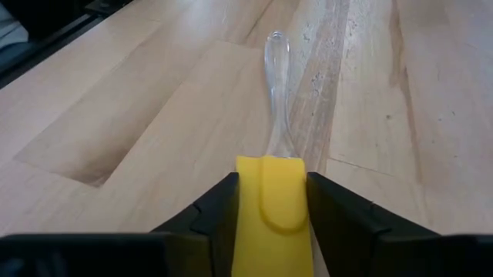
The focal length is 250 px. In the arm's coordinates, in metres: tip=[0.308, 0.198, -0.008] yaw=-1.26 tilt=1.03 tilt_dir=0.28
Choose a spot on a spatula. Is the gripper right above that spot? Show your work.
Spatula: pixel (269, 191)
Going straight down, the gripper lands at: (272, 183)
Gap right in the image: about -0.002 m
Gap up in the image: about -0.007 m
Image right, in the arm's axes = (cos(yaw), sin(yaw)) = (cos(-1.26), sin(-1.26)) = (0.306, -0.952)
Image up, in the arm's axes = (-sin(yaw), cos(yaw)) = (0.952, 0.306)
Move = gap right * image right + gap up * image up = -0.002 * (0.306, -0.952) + (-0.007) * (0.952, 0.306) = (-0.007, 0.000) m
Goal = tip + move = (0.308, 0.198) + (-0.007, 0.000) = (0.301, 0.198) m
Distance to move = sqrt((-0.007)^2 + 0.000^2) = 0.007 m
Lined up (within 0.02 m)? 0.007 < 0.02, so yes
